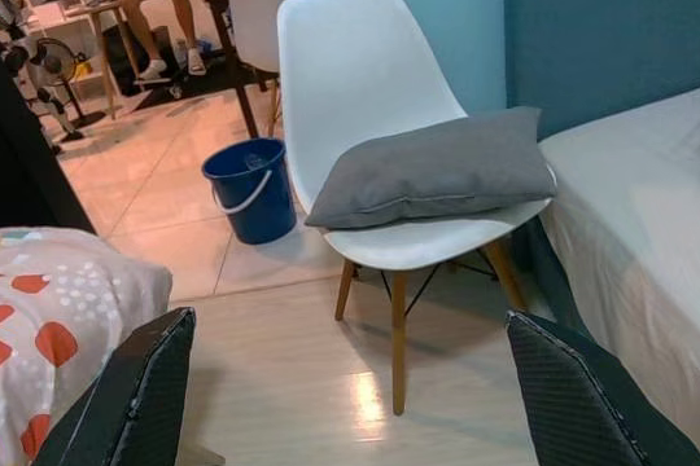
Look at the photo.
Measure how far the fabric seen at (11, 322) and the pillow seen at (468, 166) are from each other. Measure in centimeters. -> Approximately 69.5 cm.
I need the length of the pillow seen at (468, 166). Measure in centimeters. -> around 36.2 cm
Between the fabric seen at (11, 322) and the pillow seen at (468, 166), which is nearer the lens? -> Going with the fabric.
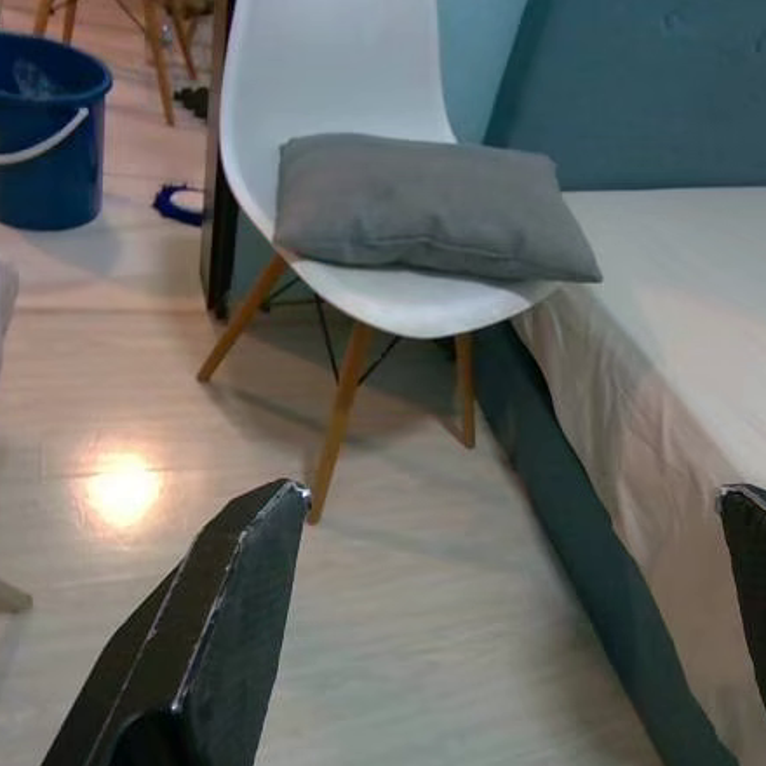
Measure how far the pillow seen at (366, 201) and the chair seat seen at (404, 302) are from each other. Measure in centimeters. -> Approximately 12.4 cm.
